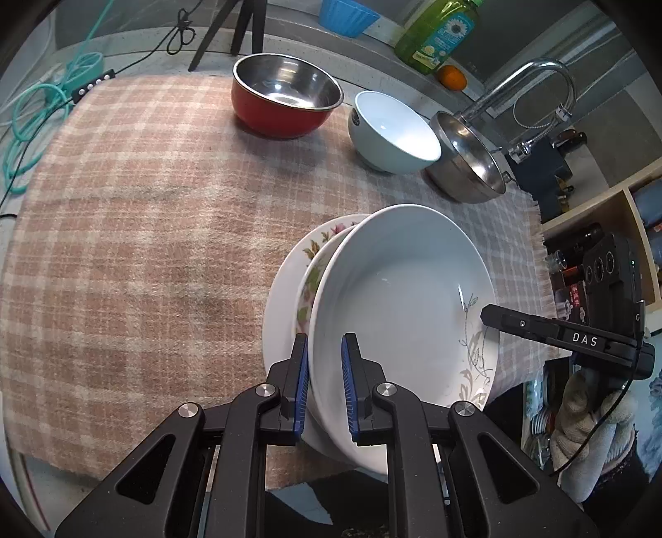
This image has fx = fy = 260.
Quick one: depth of the spot at pixel (166,346)?
A. 7 centimeters B. 3 centimeters C. 14 centimeters
Answer: C.
For this photo, is the spot at pixel (312,270) or the pale blue bowl near (393,132) closer to the camera?
A. the pale blue bowl near (393,132) B. the spot at pixel (312,270)
Answer: B.
What is the depth value of the plaid cloth near (145,248)?
A. 8 centimeters B. 28 centimeters C. 15 centimeters
Answer: C.
Give me the depth of the spot at pixel (288,340).
A. 34 centimeters B. 10 centimeters C. 22 centimeters D. 15 centimeters
Answer: D.
Okay, how far behind the spot at pixel (140,417) does the spot at pixel (136,178) sit?
A. 4 centimeters B. 7 centimeters C. 2 centimeters D. 13 centimeters
Answer: A.
Let me know the depth of the spot at pixel (179,245).
A. 7 centimeters B. 5 centimeters C. 11 centimeters D. 16 centimeters
Answer: D.
What is the distance between the camera and the spot at pixel (419,381)?
A. 10 centimeters B. 4 centimeters C. 17 centimeters D. 6 centimeters
Answer: C.
